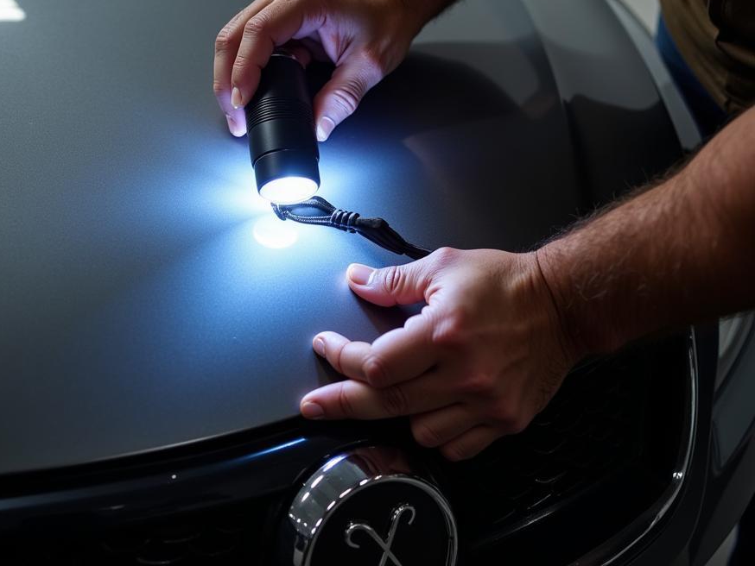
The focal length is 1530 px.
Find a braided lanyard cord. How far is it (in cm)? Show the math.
Location: (348, 223)
Edge pixels: (274, 204), (428, 249)
Size in the image = sqrt((428 - 274)^2 + (249 - 204)^2) = 160 px
Real size: about 10.4 cm
Depth = focal length * real size / size in the image = 1530 * 10.4 / 160 = 99.5 cm
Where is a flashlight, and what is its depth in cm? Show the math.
Location: (282, 134)
Edge pixels: (277, 51), (288, 203)
Size in the image = sqrt((288 - 277)^2 + (203 - 51)^2) = 152 px
Real size: about 10.1 cm
Depth = focal length * real size / size in the image = 1530 * 10.1 / 152 = 101.7 cm
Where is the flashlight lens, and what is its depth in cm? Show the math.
Location: (288, 190)
Edge pixels: (261, 192), (318, 186)
Size in the image = sqrt((318 - 261)^2 + (192 - 186)^2) = 57 px
Real size: about 3.8 cm
Depth = focal length * real size / size in the image = 1530 * 3.8 / 57 = 102.0 cm
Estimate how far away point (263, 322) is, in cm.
92.4
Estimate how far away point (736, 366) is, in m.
1.092
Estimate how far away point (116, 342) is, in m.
0.900
